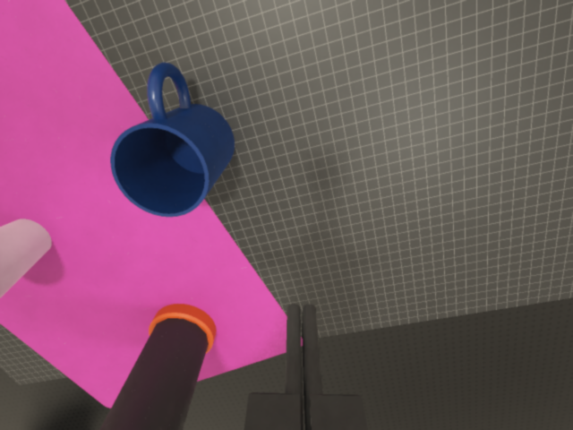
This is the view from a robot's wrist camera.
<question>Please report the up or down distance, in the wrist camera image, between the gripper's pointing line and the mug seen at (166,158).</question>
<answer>Up: 0.4 cm.</answer>
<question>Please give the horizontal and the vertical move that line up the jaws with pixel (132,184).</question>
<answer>Left: 13.2 cm and up: 0.5 cm.</answer>
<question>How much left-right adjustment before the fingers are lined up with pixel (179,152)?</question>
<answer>Left: 12.1 cm.</answer>
